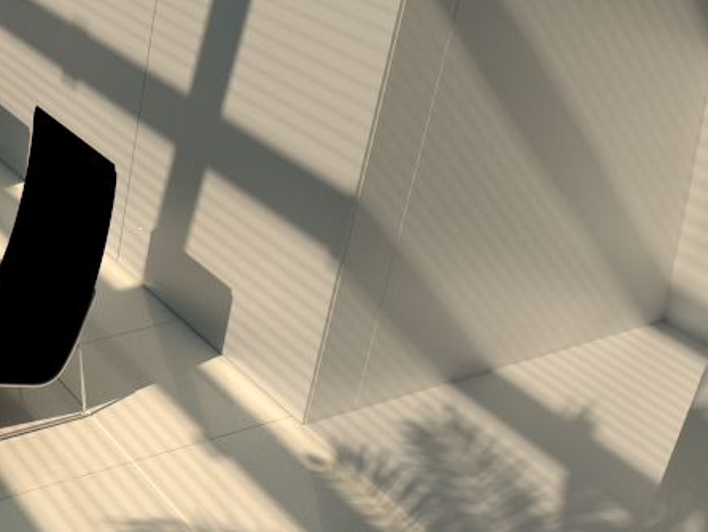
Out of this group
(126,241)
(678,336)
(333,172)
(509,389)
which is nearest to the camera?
(333,172)

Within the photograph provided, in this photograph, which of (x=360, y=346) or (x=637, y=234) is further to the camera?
(x=637, y=234)

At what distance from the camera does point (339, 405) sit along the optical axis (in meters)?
6.39

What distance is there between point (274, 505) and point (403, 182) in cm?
147

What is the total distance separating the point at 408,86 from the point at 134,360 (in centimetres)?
193

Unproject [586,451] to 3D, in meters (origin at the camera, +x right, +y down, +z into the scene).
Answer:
(1.02, 0.81, 6.19)

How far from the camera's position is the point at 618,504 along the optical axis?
19.1 ft

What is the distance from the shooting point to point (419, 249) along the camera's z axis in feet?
20.7

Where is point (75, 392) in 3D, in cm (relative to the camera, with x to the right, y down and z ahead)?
(-131, 58, 652)

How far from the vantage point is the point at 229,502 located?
572cm

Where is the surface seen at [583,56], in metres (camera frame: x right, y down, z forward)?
(0.96, -0.86, 6.40)

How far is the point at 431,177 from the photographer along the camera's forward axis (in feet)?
20.3

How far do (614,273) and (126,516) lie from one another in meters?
2.78

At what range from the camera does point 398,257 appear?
6247 millimetres

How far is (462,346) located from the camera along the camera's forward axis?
667 centimetres

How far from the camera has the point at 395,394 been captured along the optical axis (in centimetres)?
655

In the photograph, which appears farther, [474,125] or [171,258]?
[171,258]

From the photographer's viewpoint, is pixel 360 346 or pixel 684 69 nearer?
pixel 360 346

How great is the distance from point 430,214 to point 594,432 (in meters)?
1.22

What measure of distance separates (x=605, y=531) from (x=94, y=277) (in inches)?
94.8

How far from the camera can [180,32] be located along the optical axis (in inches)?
285

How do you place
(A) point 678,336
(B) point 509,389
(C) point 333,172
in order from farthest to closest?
(A) point 678,336, (B) point 509,389, (C) point 333,172

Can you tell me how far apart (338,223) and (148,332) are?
1482mm
